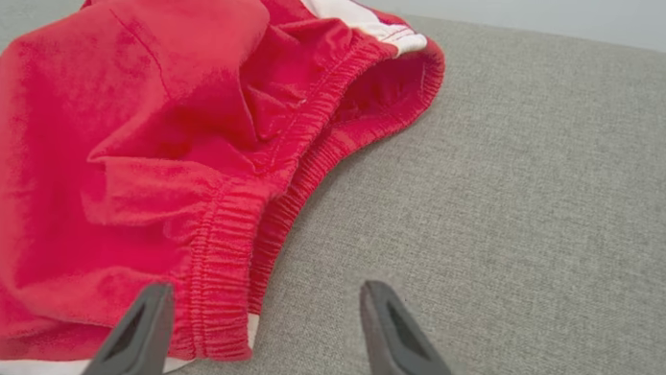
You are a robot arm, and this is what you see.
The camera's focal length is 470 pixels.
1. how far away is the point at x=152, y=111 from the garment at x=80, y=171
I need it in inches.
Close to 1.4 inches.
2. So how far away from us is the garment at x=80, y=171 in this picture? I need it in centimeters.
Somewhere near 16.1 centimeters.
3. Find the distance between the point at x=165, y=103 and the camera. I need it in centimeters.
15.6 centimeters from the camera.
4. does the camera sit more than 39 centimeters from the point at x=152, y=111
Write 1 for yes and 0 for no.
0
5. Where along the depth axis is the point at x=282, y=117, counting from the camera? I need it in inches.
It's 7.9 inches away.
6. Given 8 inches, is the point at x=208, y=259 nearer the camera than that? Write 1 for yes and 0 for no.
1
